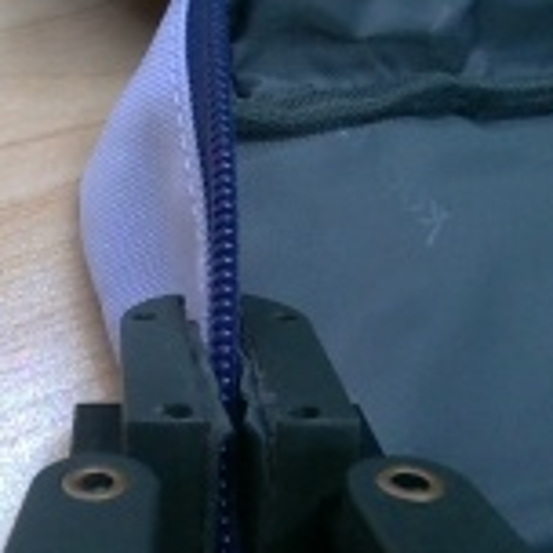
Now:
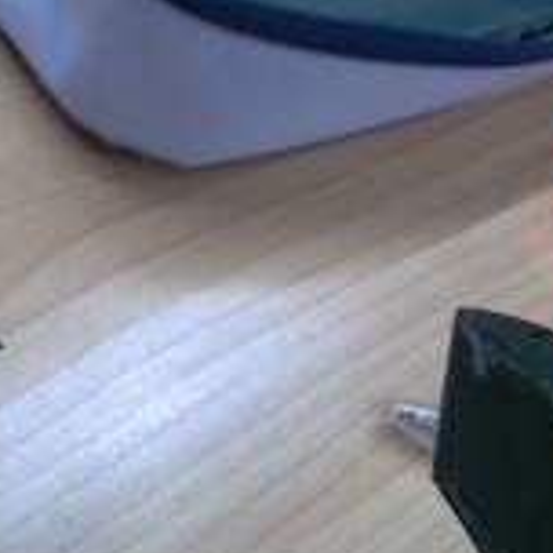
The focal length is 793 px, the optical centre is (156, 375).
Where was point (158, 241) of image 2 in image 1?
out of view
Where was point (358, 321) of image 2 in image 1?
out of view
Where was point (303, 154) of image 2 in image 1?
out of view
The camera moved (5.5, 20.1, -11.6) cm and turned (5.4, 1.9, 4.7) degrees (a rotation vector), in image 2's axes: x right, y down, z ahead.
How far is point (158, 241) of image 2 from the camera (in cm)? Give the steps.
Match in image 1: out of view, so can't triangulate
Depth ≈ 17.0 cm
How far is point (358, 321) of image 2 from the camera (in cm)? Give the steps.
Match in image 1: out of view, so can't triangulate
Depth ≈ 17.4 cm
